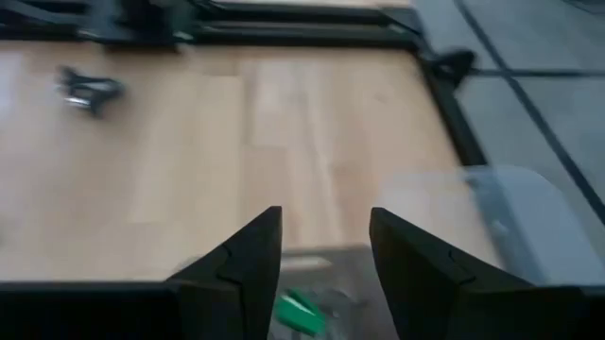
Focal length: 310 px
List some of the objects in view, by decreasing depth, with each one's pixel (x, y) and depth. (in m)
black metal clamp: [90, 93], 0.326 m
green plastic object: [294, 310], 0.224 m

